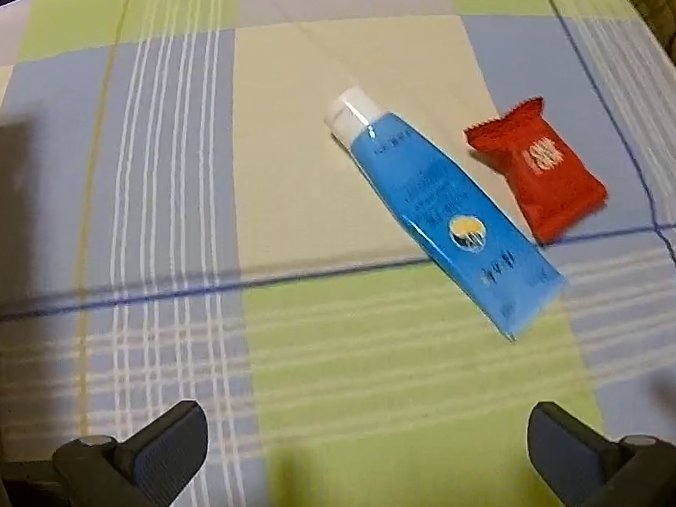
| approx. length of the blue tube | 14.1 centimeters. |
